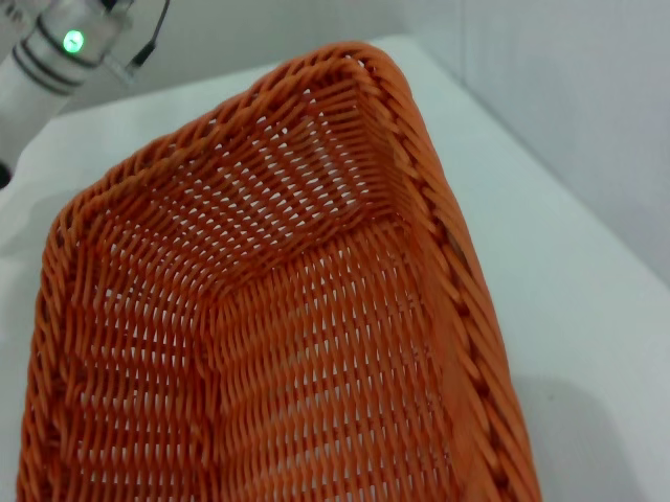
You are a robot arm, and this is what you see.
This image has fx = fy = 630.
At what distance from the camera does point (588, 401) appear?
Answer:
I'd estimate 42.1 cm.
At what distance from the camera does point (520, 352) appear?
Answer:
I'd estimate 45.9 cm.
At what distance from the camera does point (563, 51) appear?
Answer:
I'd estimate 51.2 cm.
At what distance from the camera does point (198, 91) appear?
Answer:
I'd estimate 83.7 cm.
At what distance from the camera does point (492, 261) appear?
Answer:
I'd estimate 52.7 cm.
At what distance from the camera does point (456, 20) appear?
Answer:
I'd estimate 69.9 cm.
